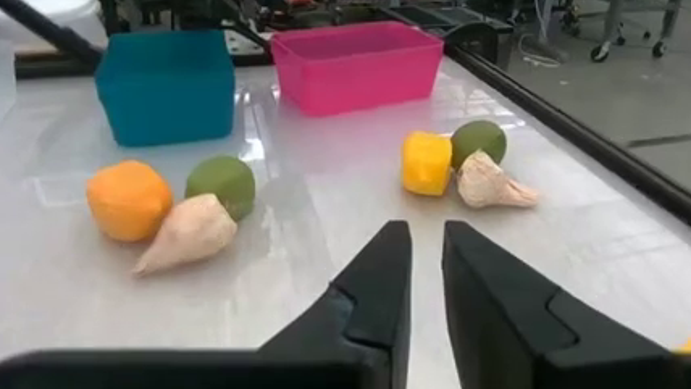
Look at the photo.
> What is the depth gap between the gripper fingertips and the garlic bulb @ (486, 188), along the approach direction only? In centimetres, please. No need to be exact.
The forward offset of the garlic bulb @ (486, 188) from the gripper's fingertips along the tool axis is 28 cm.
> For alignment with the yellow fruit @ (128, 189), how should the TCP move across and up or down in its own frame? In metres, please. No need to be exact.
The sideways and vertical offset from the gripper's axis to the yellow fruit @ (128, 189) is 0.18 m left and 0.09 m down.
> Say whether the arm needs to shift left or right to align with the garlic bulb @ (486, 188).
To grasp the garlic bulb @ (486, 188), the jaws have to slide right.
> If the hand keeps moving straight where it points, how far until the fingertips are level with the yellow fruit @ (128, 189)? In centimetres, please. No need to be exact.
The forward distance from the fingertips along the tool axis to the yellow fruit @ (128, 189) is 22 cm.
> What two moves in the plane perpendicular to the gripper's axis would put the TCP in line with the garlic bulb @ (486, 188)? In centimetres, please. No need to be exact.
Aligning the claw with the garlic bulb @ (486, 188) in the tool frame takes 7 cm right and 12 cm down.
